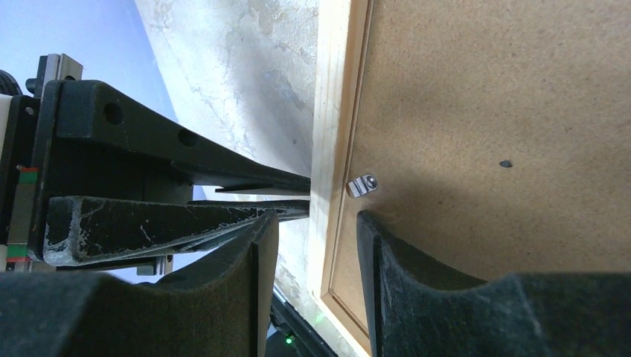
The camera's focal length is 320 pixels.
Quick one: fingertip distance to the board at (484, 111), in centimeters? Answer in JSON.
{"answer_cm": 8.5}
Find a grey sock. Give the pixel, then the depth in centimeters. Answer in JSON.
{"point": null, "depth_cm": null}
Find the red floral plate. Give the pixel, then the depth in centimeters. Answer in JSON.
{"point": null, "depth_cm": null}
